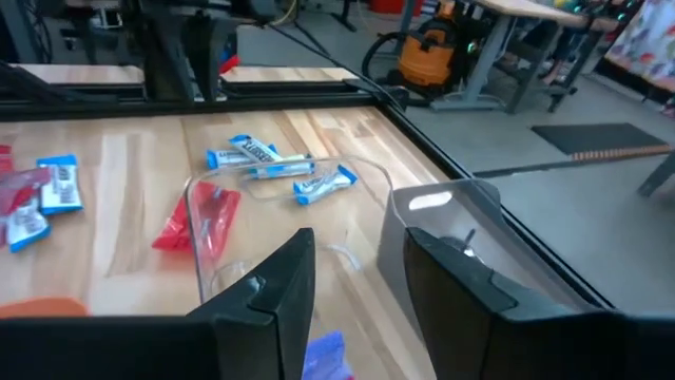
- How far must I push the gripper forward so the fingertips line up with the purple candy packet at (x=327, y=346)?
[A] 10.3 cm [B] 5.3 cm [C] 20.2 cm [D] 2.7 cm
- [A] 10.3 cm
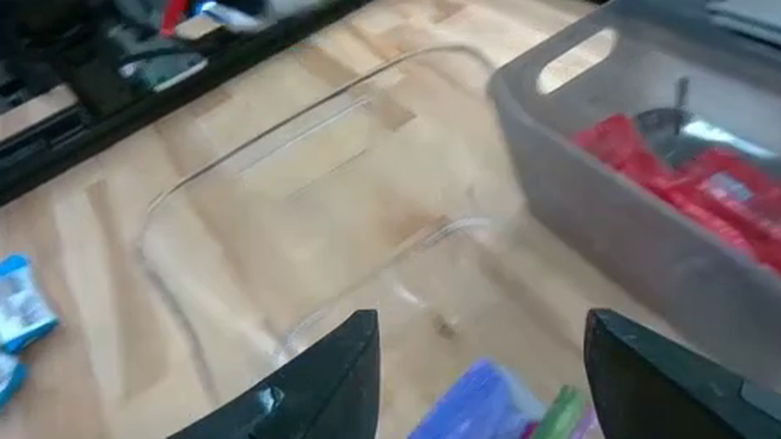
- How far must I push the gripper forward so the fingertips line up with the purple packet at (x=468, y=433)?
[A] 4.6 cm [B] 9.1 cm
- [B] 9.1 cm
